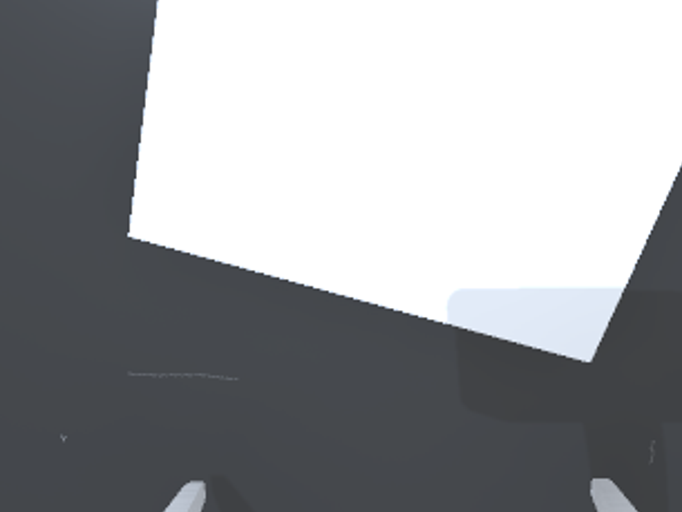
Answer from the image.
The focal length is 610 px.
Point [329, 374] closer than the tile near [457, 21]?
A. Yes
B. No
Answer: B.
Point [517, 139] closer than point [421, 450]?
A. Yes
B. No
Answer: A.
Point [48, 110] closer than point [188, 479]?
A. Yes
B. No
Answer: A.
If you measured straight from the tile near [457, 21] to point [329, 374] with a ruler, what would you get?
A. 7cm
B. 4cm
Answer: A.
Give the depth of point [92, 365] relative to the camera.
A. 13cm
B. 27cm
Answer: A.
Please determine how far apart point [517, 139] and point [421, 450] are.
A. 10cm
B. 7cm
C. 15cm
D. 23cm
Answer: B.
